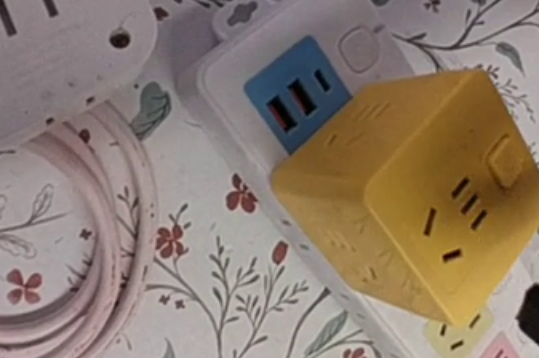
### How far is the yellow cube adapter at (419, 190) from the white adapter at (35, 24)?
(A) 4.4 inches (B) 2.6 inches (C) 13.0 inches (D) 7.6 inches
(A)

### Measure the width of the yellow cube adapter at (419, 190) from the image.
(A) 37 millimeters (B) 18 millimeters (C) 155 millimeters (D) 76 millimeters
(D)

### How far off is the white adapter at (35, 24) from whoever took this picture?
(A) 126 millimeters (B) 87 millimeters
(A)

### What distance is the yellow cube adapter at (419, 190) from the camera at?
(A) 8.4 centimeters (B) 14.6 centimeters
(B)

